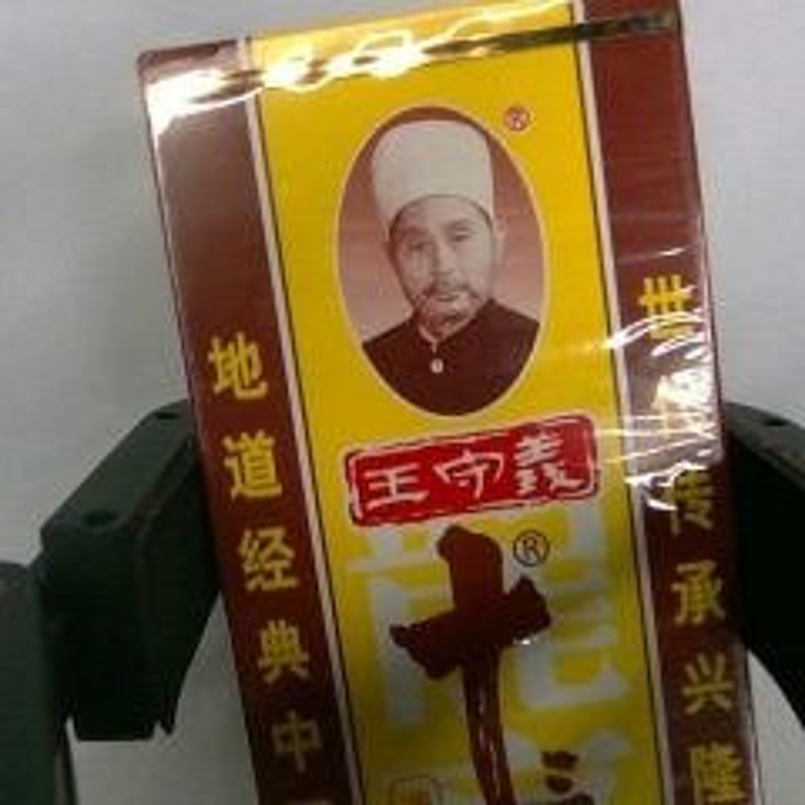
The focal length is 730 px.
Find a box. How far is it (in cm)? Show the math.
Pixel: (431, 189)
Opposite edges: (201, 449), (714, 391)
Apparent span = √((714 − 201)² + (449 − 391)²) = 516 px
True span ≈ 5.3 cm
Distance from the camera = focal length × true span ÷ apparent span = 730 × 5.3 ÷ 516 = 7.5 cm
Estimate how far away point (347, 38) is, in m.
0.08
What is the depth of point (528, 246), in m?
0.07
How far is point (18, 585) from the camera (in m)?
0.06
